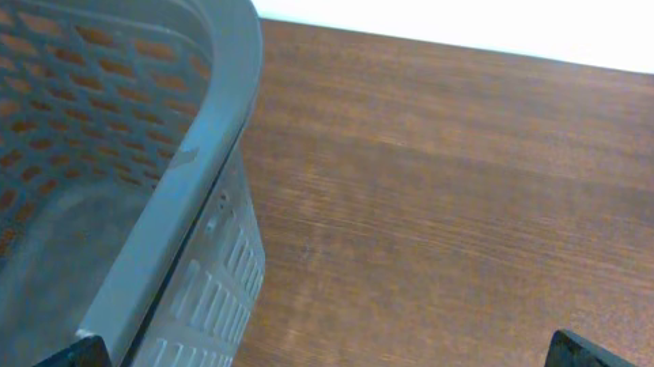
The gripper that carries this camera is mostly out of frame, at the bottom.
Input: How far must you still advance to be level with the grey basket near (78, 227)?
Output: Estimated 31 cm.
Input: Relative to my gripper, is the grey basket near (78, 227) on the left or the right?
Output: That's left.
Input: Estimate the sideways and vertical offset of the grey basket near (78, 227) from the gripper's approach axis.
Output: Shift 25 cm to the left and 14 cm down.
